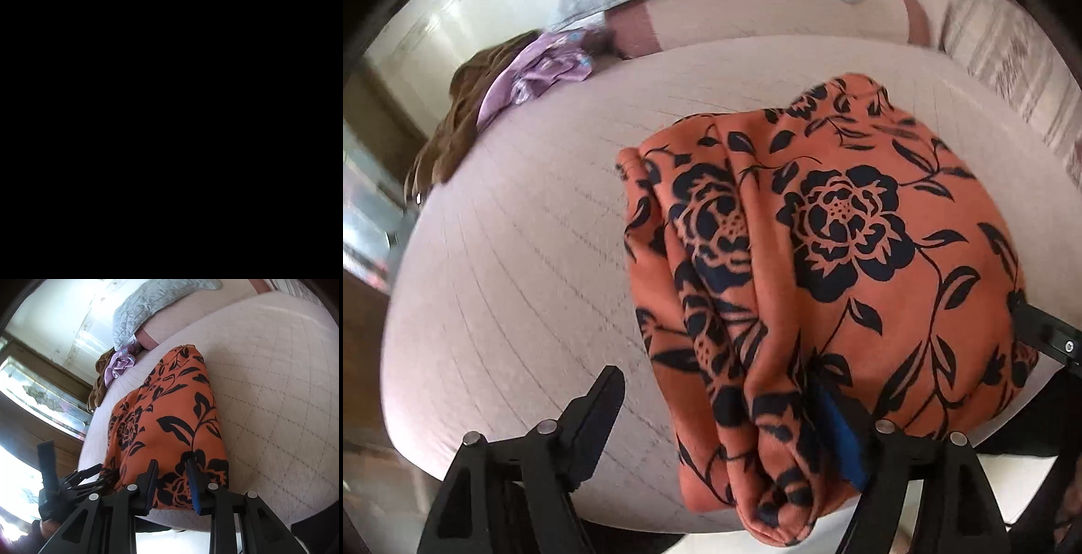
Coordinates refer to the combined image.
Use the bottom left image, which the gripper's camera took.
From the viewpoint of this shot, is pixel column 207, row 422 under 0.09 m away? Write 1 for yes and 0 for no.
0

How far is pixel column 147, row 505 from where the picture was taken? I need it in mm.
69

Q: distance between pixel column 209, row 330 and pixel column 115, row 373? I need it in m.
0.513

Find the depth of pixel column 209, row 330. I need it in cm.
29.7

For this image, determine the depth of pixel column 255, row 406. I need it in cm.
14.2

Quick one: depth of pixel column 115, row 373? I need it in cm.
60.2

